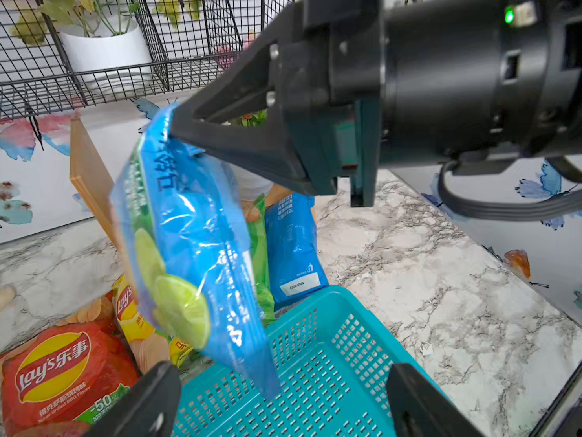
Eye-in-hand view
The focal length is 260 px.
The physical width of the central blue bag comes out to 0.068 m.
